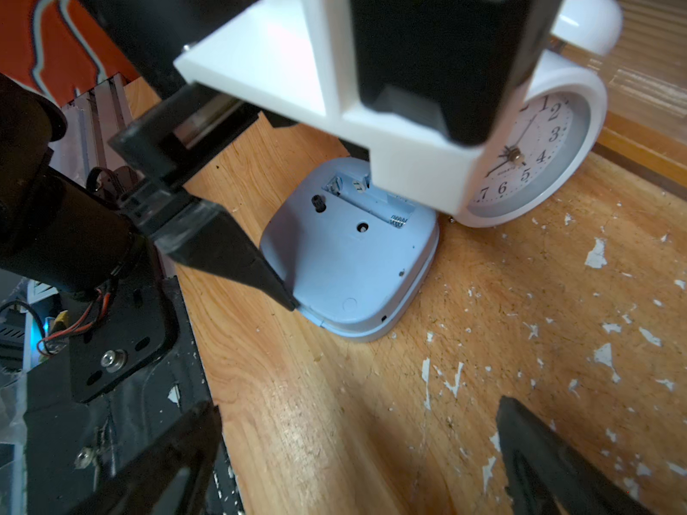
### what is distance between the face-down blue clock at (354, 268) and the spot at pixel (170, 248)
I need it in mm.
Somewhere around 76 mm.

### Check whether the distance from the camera to the spot at pixel (592, 132) exceeds 60 mm. True or false?
true

### Answer this for the image: the face-down blue clock at (354, 268) closer to the camera than the spot at pixel (170, 248)? True or false?
false

### Measured from the camera, is the spot at pixel (530, 327) farther than the spot at pixel (284, 63)? True or false?
true

### Please determine how far apart the spot at pixel (186, 442) and the spot at pixel (284, 63) are. I need it in mm.
My estimate is 97 mm.

### closest to cam between the spot at pixel (186, 442) and the spot at pixel (672, 394)?
The spot at pixel (186, 442) sits closer.

### Give me the range from the camera to the spot at pixel (196, 205). I need it in mm.
Somewhere near 106 mm.

